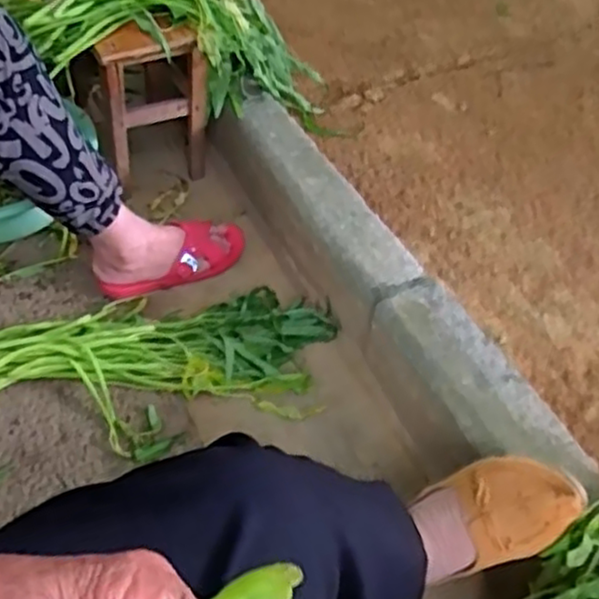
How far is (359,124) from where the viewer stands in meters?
1.271

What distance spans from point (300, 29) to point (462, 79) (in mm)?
360

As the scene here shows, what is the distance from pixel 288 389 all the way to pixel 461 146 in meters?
0.564

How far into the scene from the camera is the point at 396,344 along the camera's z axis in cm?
88.3

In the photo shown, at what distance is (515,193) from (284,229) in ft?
1.231

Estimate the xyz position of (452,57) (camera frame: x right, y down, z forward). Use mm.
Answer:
(310, -494, 1450)

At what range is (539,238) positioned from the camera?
3.644 ft

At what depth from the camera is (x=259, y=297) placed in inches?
41.40

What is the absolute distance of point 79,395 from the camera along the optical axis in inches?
36.56

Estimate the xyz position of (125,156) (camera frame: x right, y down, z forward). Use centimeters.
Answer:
(-28.7, -23.6, 114.3)

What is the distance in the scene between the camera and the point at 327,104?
4.301ft

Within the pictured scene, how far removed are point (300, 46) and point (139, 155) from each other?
17.56 inches

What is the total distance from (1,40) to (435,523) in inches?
27.69

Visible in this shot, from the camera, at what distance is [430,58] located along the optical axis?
143.7cm

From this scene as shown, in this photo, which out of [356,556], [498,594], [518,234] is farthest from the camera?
[518,234]

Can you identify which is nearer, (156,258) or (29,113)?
(29,113)

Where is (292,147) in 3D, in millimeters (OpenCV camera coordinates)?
(-12, -241, 1115)

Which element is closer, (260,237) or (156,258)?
(156,258)

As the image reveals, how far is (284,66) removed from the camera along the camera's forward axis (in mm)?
1236

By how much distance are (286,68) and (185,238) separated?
40.0 centimetres

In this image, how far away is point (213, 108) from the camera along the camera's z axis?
3.795ft

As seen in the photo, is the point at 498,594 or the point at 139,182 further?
the point at 139,182

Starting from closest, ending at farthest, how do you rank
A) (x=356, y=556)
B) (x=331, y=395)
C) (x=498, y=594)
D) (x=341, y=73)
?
(x=356, y=556)
(x=498, y=594)
(x=331, y=395)
(x=341, y=73)
